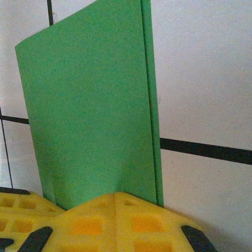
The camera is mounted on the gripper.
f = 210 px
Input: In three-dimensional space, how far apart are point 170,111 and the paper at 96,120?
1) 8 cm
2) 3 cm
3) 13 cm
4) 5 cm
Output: 2) 3 cm
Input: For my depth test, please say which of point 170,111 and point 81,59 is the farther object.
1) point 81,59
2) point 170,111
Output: 1) point 81,59
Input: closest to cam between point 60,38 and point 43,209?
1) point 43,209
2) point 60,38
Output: 2) point 60,38
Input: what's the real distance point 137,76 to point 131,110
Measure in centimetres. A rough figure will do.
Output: 1 cm
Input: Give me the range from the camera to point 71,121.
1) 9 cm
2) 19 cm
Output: 1) 9 cm
